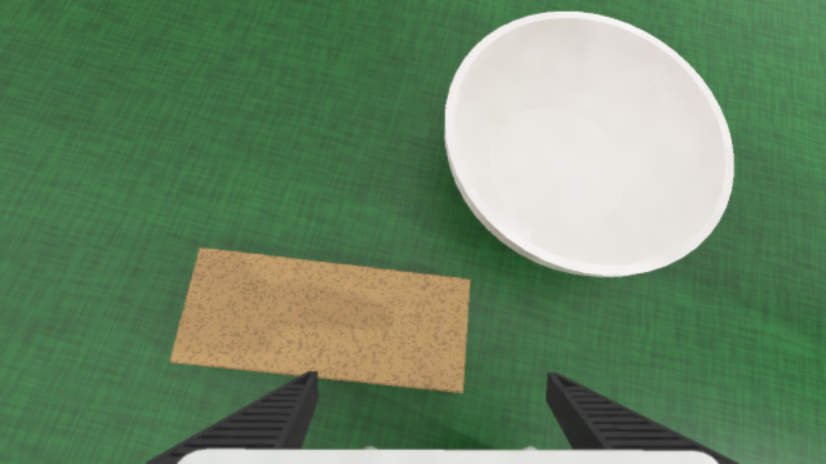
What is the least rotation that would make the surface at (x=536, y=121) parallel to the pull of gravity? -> 90°.
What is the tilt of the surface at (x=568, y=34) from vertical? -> 15°.
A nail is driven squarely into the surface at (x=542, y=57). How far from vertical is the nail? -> 57°.
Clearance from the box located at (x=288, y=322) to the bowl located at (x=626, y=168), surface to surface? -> 2 cm.
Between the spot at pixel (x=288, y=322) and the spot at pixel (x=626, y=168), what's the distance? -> 20 cm.
